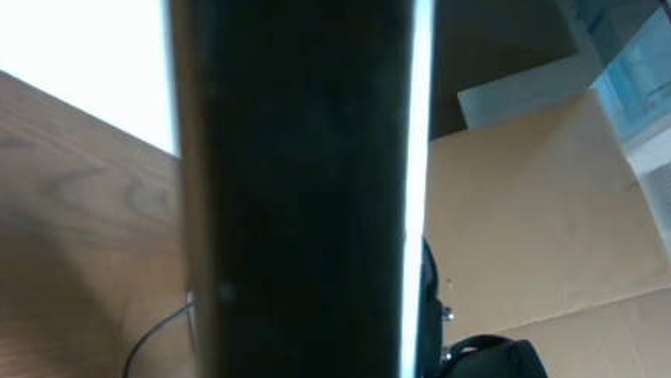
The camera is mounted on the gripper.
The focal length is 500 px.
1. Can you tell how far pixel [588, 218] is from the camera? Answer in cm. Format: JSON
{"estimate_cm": 102.0}
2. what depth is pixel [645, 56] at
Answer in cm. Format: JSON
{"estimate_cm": 328.6}
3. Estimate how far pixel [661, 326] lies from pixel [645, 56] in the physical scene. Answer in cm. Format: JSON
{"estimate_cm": 296.2}
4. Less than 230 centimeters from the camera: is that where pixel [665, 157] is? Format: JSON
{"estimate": false}
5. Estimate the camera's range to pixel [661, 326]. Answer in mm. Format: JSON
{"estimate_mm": 968}
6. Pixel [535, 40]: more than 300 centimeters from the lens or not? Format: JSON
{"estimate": false}
